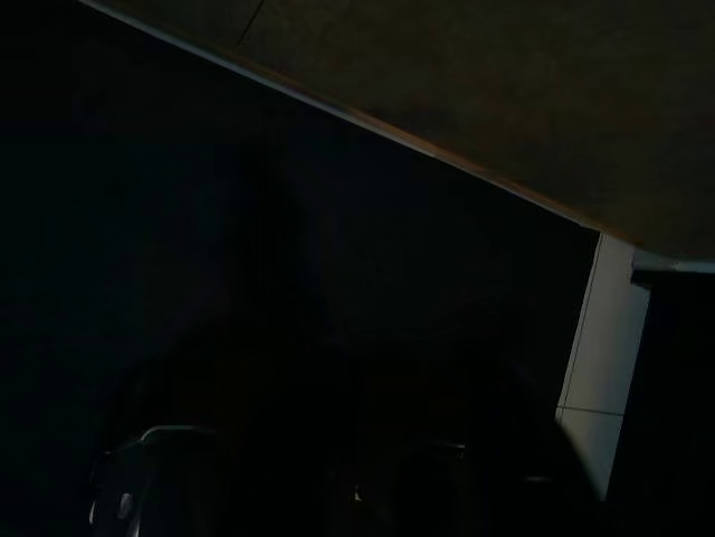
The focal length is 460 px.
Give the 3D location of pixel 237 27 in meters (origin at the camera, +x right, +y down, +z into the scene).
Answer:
(-0.134, -0.250, 0.481)

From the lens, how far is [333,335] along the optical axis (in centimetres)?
73.4

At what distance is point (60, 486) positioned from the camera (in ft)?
1.906

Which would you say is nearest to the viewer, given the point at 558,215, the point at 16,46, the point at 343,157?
the point at 16,46

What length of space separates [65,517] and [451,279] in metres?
0.681

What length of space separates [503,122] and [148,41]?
0.464 m

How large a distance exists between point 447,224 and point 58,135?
597mm

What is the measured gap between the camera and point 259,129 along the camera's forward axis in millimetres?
657

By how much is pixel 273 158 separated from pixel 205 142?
9.7 cm

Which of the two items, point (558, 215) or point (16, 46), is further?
point (558, 215)

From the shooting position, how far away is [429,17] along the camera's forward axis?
1.260 feet

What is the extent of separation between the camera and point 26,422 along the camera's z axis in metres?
0.557

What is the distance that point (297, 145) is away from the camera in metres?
0.685

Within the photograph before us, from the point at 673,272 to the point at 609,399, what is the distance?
13.38 inches

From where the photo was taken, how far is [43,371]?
558 millimetres

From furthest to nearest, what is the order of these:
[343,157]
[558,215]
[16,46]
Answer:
1. [558,215]
2. [343,157]
3. [16,46]

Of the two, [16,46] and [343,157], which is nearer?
[16,46]

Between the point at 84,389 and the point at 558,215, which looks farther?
the point at 558,215

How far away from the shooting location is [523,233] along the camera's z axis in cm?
91.7

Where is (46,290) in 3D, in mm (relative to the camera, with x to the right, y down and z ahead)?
(-391, 34, 552)

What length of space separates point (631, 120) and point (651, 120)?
0.018m

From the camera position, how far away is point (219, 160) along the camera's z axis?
0.635 m

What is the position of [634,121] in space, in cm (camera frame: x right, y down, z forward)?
(28.6, -14.9, 47.8)
